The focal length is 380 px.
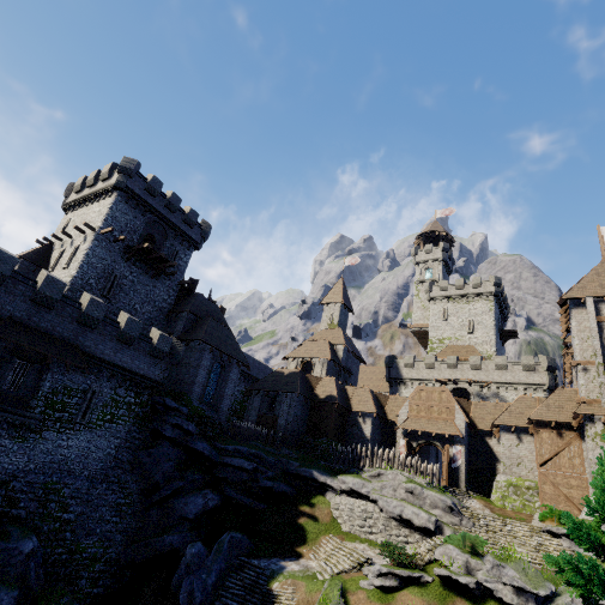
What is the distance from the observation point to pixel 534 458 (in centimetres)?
3309

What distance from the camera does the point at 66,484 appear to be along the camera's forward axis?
932 inches

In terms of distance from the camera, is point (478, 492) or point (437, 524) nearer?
point (437, 524)

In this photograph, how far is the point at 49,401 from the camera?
23.4 meters

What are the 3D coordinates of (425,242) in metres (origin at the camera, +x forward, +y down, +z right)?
(79.15, -12.39, 25.12)

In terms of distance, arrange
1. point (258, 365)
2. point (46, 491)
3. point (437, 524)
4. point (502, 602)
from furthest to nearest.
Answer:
point (258, 365), point (437, 524), point (46, 491), point (502, 602)

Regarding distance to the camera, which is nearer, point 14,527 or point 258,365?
point 14,527

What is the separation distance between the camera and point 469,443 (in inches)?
1509

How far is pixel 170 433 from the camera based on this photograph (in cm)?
2916

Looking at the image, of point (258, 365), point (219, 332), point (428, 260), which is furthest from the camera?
point (428, 260)

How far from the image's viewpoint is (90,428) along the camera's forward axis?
83.5 feet

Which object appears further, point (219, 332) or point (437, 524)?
point (219, 332)

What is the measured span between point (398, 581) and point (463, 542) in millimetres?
4107

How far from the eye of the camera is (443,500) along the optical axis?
28366mm

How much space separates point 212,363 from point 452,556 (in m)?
22.6

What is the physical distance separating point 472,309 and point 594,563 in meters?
55.6

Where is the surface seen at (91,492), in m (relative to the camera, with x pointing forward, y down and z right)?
(24.93, 12.35, -13.76)

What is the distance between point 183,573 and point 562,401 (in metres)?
30.4

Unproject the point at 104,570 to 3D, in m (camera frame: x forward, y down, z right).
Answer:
(24.67, 17.08, -12.67)

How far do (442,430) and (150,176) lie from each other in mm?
37015

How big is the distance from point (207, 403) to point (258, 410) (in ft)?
30.3

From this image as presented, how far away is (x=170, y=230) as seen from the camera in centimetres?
3880

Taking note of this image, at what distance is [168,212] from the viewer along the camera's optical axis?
1500 inches
